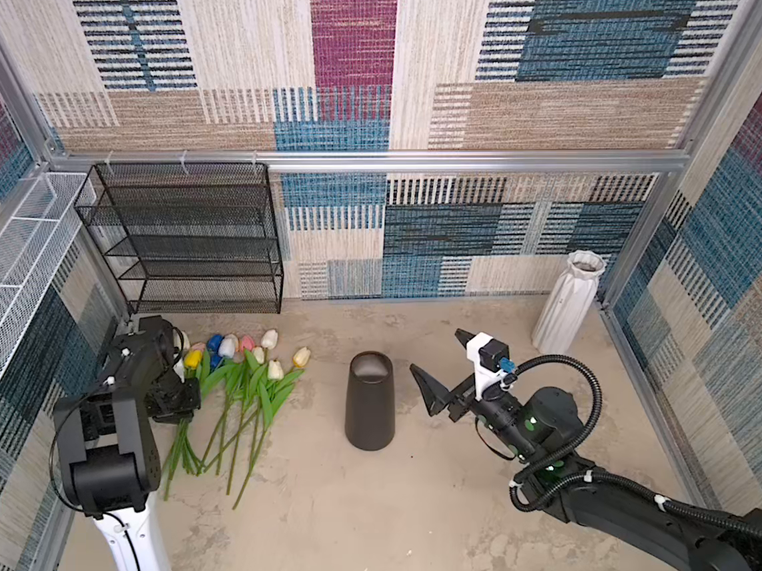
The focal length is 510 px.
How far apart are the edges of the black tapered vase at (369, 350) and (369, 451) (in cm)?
22.3
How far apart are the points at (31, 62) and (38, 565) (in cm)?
85.8
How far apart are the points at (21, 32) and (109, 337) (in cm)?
62.1
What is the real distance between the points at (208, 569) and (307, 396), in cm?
37.6
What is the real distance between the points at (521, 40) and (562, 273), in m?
0.42
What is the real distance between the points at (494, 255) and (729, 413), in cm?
56.3
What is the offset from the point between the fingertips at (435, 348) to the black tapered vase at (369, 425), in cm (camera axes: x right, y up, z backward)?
-9.1, -14.7, -20.1
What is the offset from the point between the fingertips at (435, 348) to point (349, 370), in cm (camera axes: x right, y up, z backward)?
-13.0, -3.7, -7.8
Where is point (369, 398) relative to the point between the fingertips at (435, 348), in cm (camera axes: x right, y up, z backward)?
-9.4, -8.8, -12.8
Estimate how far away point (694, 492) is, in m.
0.98
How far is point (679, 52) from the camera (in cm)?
85.8
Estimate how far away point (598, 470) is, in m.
0.62
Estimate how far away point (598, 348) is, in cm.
115.6
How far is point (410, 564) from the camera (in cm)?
85.2
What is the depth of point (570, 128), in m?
0.96
